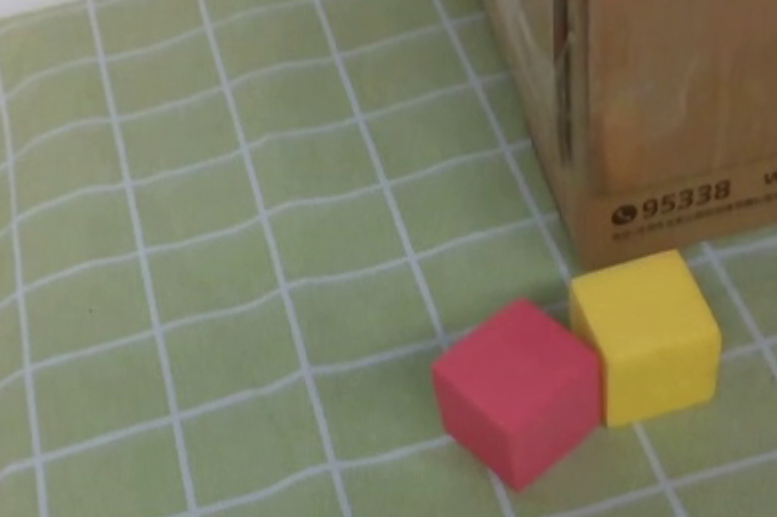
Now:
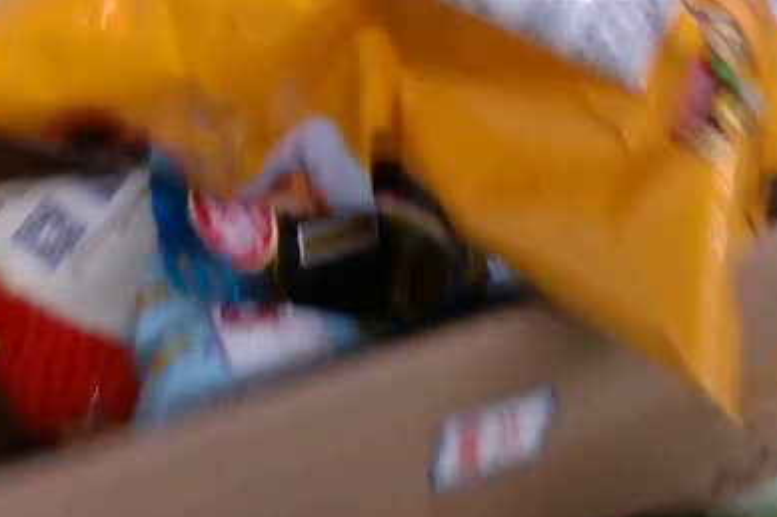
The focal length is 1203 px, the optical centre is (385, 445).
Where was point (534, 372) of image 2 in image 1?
out of view
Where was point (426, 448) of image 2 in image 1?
out of view
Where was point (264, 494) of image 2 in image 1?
out of view
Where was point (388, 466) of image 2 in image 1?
out of view
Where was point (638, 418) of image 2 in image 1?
out of view
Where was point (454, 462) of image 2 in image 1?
out of view
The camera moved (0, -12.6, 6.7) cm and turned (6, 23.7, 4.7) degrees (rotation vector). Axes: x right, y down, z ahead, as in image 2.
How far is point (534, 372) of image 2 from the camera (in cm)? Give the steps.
Match in image 1: out of view, so can't triangulate
Depth ≈ 31.0 cm
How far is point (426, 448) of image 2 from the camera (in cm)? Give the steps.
Match in image 1: out of view, so can't triangulate
Depth ≈ 31.1 cm
